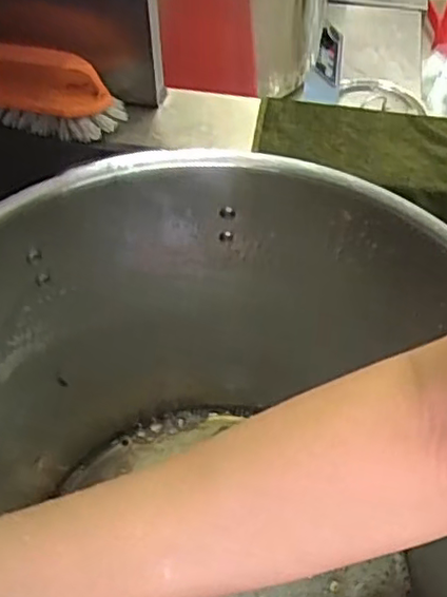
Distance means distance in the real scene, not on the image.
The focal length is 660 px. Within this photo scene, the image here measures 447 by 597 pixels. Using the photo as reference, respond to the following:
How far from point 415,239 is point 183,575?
0.27m

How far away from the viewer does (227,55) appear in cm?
114.3

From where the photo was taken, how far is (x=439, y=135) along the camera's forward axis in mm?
601

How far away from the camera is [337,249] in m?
0.49

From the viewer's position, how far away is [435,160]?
0.58 metres

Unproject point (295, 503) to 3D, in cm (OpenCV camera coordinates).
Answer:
(2.9, 8.1, 25.5)

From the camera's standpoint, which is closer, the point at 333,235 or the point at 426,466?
the point at 426,466

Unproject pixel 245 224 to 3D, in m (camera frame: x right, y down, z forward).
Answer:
(0.016, -0.055, 0.501)

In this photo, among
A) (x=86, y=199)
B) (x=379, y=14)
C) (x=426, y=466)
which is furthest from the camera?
(x=379, y=14)

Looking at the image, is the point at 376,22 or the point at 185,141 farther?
the point at 376,22

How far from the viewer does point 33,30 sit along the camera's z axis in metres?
0.59

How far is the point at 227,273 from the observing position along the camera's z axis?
546 millimetres

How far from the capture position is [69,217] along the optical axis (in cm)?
45.9

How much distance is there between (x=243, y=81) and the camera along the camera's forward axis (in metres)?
1.20

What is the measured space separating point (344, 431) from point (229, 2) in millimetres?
976

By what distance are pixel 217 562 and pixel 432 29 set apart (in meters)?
1.99

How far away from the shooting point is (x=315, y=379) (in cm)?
60.4

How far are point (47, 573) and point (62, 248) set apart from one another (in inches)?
10.50

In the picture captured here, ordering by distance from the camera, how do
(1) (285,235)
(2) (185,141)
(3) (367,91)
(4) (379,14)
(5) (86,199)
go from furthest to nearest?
1. (4) (379,14)
2. (3) (367,91)
3. (2) (185,141)
4. (1) (285,235)
5. (5) (86,199)

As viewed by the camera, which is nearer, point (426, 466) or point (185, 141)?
point (426, 466)

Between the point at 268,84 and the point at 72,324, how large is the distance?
2.648ft

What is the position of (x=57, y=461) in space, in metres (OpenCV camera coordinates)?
(-0.180, 0.176, 0.711)

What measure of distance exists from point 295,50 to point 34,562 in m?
1.19
